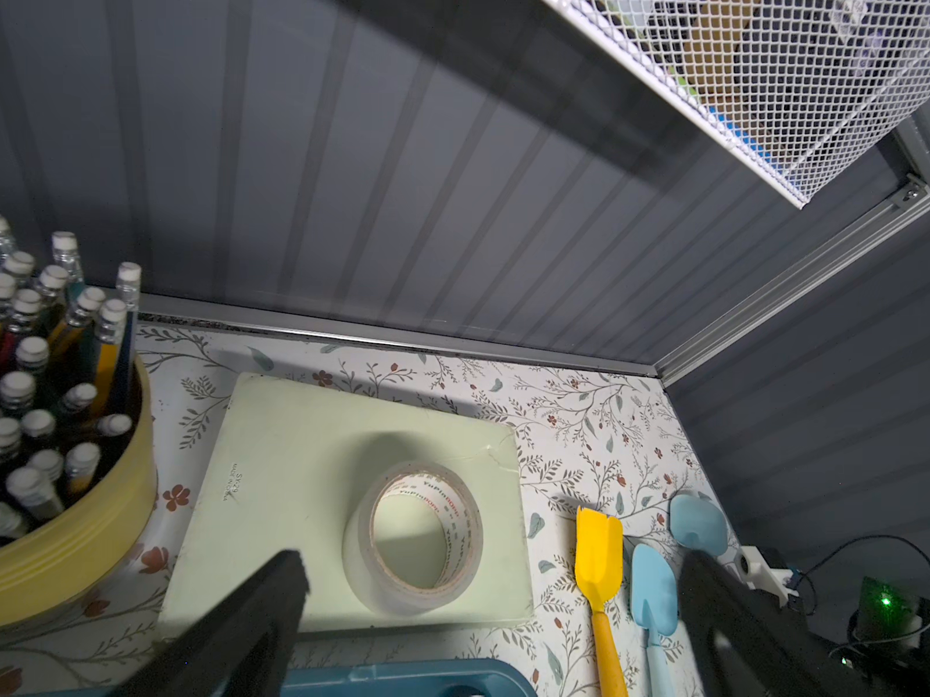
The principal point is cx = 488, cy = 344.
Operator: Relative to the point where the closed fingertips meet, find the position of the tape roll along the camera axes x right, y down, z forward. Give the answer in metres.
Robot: (-0.049, 0.055, 0.227)
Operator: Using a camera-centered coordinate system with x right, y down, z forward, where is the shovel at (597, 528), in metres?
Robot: (0.124, 0.198, 0.454)
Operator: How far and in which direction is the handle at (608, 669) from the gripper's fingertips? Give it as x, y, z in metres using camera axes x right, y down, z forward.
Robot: (0.113, 0.237, 0.276)
